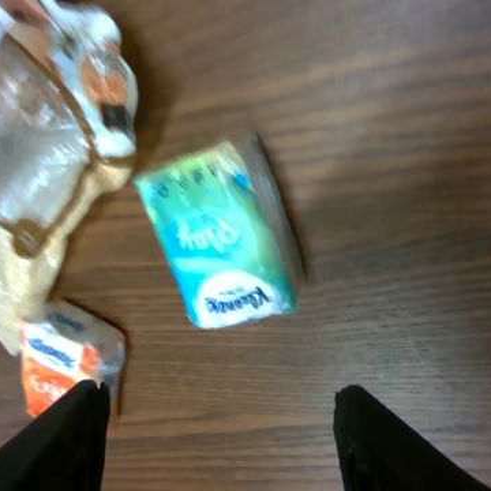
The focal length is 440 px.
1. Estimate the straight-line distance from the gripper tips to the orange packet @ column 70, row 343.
About 0.164 m straight-line.
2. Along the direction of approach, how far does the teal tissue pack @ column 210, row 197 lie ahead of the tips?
Around 0.094 m to go.
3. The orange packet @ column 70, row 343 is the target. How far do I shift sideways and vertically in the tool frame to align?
To center the orange packet @ column 70, row 343 on the tool axis, the gripper moves 0.086 m to the left and 0.073 m down.
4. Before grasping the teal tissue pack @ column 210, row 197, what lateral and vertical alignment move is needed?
Move 0.009 m to the left and 0.016 m up.
